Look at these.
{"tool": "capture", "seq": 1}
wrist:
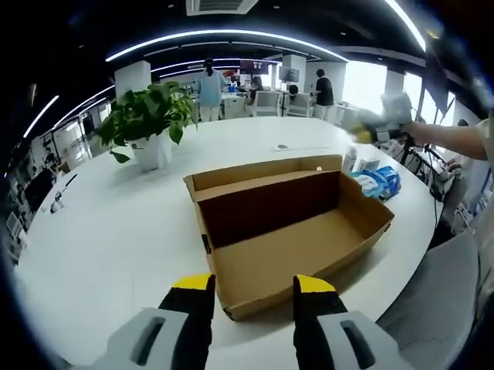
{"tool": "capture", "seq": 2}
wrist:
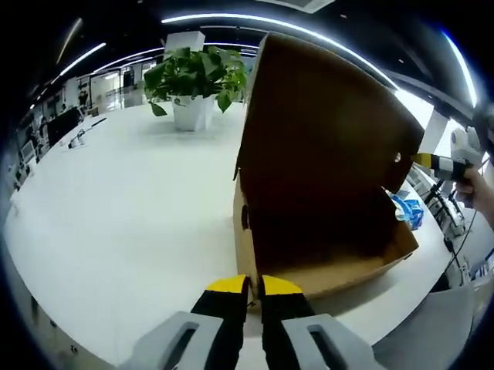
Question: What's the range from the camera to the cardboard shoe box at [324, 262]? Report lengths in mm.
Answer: 218 mm

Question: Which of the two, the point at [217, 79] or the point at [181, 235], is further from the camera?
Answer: the point at [217, 79]

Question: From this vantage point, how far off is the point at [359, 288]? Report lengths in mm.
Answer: 196 mm

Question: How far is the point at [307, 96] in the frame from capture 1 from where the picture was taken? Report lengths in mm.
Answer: 2651 mm

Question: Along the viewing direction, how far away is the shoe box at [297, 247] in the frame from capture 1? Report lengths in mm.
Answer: 268 mm

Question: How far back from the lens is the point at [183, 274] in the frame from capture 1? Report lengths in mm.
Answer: 223 mm

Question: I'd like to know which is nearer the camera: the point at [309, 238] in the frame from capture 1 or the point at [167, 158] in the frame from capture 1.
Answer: the point at [309, 238] in the frame from capture 1

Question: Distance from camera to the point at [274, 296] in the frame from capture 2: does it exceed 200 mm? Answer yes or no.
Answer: no

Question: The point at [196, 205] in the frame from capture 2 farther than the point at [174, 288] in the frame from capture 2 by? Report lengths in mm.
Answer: 101 mm

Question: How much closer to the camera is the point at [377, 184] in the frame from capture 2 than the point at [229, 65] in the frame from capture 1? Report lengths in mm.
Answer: 4344 mm

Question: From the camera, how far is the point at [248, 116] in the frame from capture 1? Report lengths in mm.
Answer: 2682 mm

